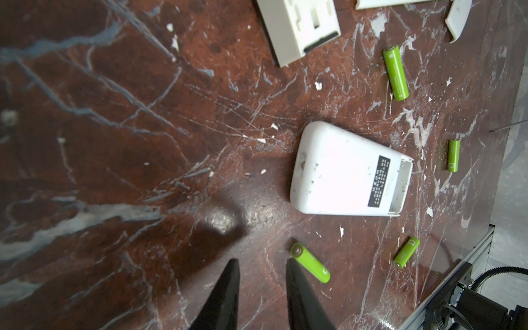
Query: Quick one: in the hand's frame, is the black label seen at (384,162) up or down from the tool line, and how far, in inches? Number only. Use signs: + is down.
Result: -1.0
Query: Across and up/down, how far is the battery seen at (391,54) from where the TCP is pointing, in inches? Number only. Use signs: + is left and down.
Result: -4.1, -3.7
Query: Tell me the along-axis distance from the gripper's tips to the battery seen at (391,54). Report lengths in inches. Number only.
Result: 4.1
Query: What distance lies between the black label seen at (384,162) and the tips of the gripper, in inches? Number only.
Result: 4.6
